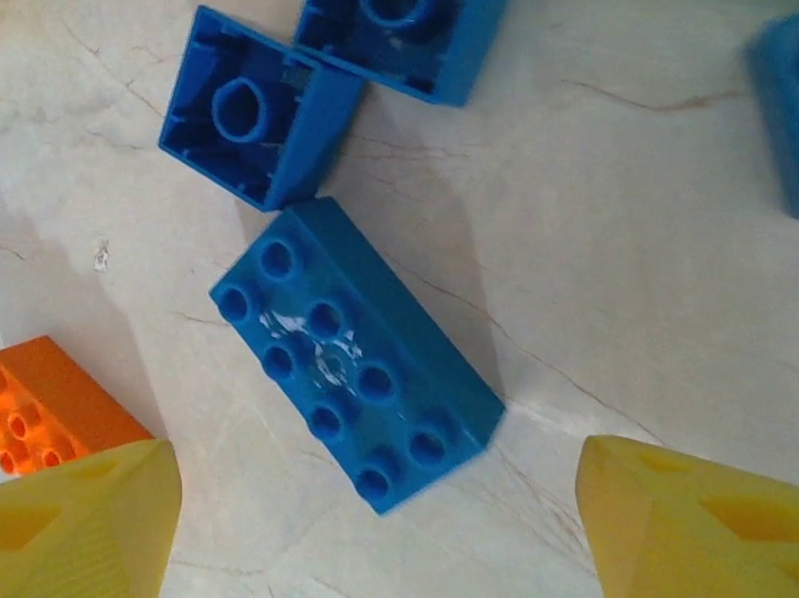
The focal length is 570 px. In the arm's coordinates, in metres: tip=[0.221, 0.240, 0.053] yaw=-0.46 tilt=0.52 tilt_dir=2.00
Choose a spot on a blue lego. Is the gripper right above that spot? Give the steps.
Blue lego: at (372, 375)
Where the gripper would land: (418, 418)
Gap right in the picture ≈ -0.010 m
Gap up in the picture ≈ 0.007 m
Picture right, in the arm's axes = (cos(yaw), sin(yaw)) = (cos(-0.46), sin(-0.46)) = (0.896, -0.444)
Picture up, in the arm's axes = (-sin(yaw), cos(yaw)) = (0.444, 0.896)
Move = gap right * picture right + gap up * picture up = -0.010 * (0.896, -0.444) + 0.007 * (0.444, 0.896) = (-0.006, 0.011) m
New position = tip + move = (0.221, 0.240) + (-0.006, 0.011) = (0.215, 0.251) m
Distance to move = sqrt((-0.006)^2 + 0.011^2) = 0.013 m
Lined up (within 0.02 m)? 0.013 < 0.02, so yes
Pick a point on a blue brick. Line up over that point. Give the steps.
Blue brick: at (261, 114)
Where the gripper would land: (418, 418)
Gap right in the picture ≈ -0.032 m
Gap up in the picture ≈ 0.060 m
Picture right, in the arm's axes = (cos(yaw), sin(yaw)) = (cos(-0.46), sin(-0.46)) = (0.896, -0.444)
Picture up, in the arm's axes = (-sin(yaw), cos(yaw)) = (0.444, 0.896)
Move = gap right * picture right + gap up * picture up = -0.032 * (0.896, -0.444) + 0.060 * (0.444, 0.896) = (-0.002, 0.068) m
New position = tip + move = (0.221, 0.240) + (-0.002, 0.068) = (0.219, 0.308) m
Distance to move = sqrt((-0.002)^2 + 0.068^2) = 0.068 m
Lined up already (within 0.02 m)? 0.068 >= 0.02, so no
